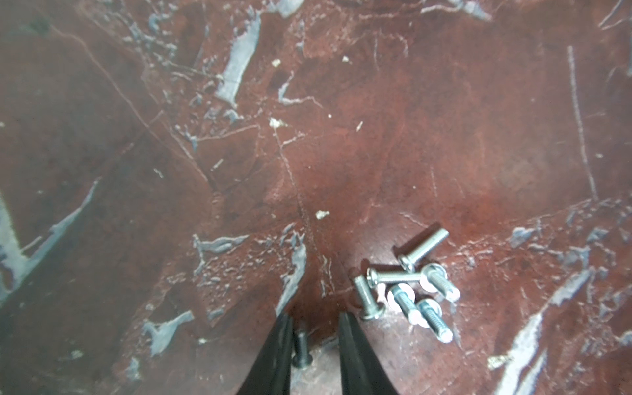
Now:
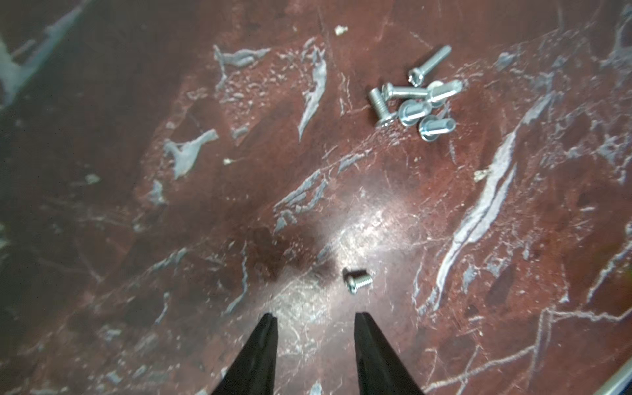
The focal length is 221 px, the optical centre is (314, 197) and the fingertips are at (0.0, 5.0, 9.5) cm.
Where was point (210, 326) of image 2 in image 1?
out of view
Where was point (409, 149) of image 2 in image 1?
[403, 332]
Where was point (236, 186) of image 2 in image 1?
[210, 365]
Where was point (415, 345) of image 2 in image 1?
out of view
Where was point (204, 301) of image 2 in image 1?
out of view
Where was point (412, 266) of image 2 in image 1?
out of view
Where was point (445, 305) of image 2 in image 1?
out of view
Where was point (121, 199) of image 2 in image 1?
[101, 374]
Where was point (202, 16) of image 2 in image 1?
[183, 207]
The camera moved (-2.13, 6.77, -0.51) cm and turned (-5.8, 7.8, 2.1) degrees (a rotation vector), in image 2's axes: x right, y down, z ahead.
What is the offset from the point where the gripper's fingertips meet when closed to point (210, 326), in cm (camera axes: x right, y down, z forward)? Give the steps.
In image 1: out of view, so can't triangulate
Depth by eye: about 11.3 cm
Right of the camera: about -5.4 cm
Down from the camera: about 6.2 cm
From the fingertips = (right, down, depth) - fingertips = (-5.4, 6.2, 11.3) - (0.0, 5.0, 9.5) = (-5.4, 1.2, 1.8) cm
Would the fingertips close on that exact spot? no
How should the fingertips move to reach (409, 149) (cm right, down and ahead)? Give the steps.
In image 1: (403, 332)
Lens distortion: small
Corrected for the turn = (403, 332) rotated by (5.8, -7.8, -2.1) degrees = (370, 296)
Shift in y = 296 - 149 = 147 px
Pixels from centre = 296 - 197 = 99 px
Depth = (focal length * move down - pixels from centre * move ahead) / shift = (221 * 6.77 - 99 * (-0.51)) / 147 = (1496.17 - (-50.49)) / 147 = 1546.66 / 147 = 10.5 cm
Right of the camera: about 4.5 cm
Down from the camera: about -2.1 cm
From the fingertips = (right, down, depth) - fingertips = (4.5, -2.1, 10.5) - (0.0, 5.0, 9.5) = (4.5, -7.1, 1.0) cm
Would the fingertips close on that exact spot? no
